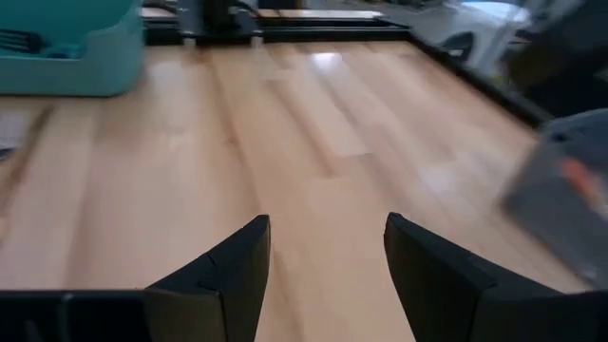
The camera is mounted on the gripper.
From the camera, how far is the spot at (x=399, y=47) (cm)? Leave out the unit.
58.8
Depth estimate for the spot at (x=150, y=279), please. I need it in cm. Leave out the unit.
20.7
How much farther into the scene does the spot at (x=32, y=91) lie than the spot at (x=88, y=203) (cm)? Leave out the unit.
8.2
Report the depth value at the spot at (x=110, y=209). I need it in cm. Leave out the unit.
24.4
Estimate the camera's range to the spot at (x=270, y=211). I need it in cm. Leave out the unit.
26.2
Now find how far the spot at (x=88, y=203) is from the spot at (x=32, y=91). I need it in cm. Leave out the unit.
18.2
Could you estimate how far the spot at (x=460, y=70) is from the camera (cm)? Leave out the unit.
51.2
